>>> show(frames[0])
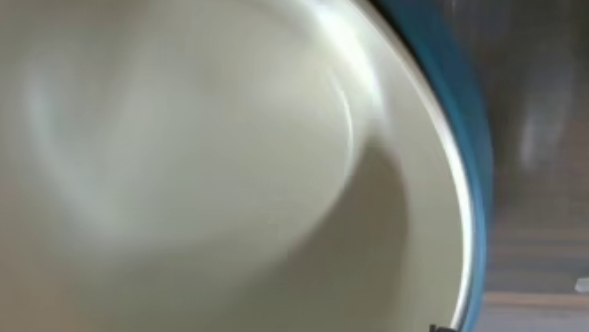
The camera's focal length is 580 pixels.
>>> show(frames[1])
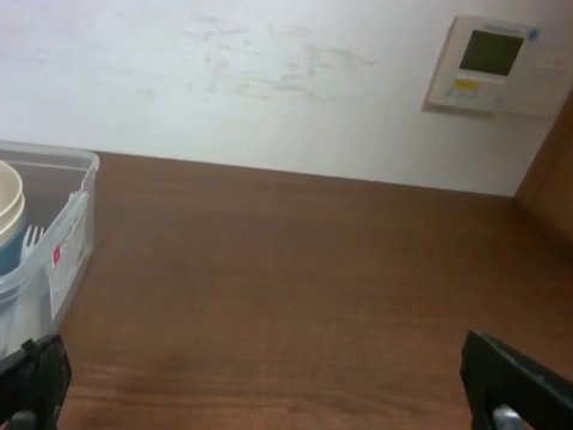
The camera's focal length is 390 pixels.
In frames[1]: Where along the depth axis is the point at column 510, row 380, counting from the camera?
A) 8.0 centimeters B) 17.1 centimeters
A) 8.0 centimeters
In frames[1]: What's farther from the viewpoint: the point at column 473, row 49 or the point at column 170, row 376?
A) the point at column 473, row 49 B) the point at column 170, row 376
A) the point at column 473, row 49
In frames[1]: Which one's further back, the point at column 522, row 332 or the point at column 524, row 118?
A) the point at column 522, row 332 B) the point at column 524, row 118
B) the point at column 524, row 118
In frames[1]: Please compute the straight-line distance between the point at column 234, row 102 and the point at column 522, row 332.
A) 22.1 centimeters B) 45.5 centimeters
B) 45.5 centimeters
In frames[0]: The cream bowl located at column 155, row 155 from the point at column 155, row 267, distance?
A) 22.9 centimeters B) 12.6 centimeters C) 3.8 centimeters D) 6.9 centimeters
C) 3.8 centimeters
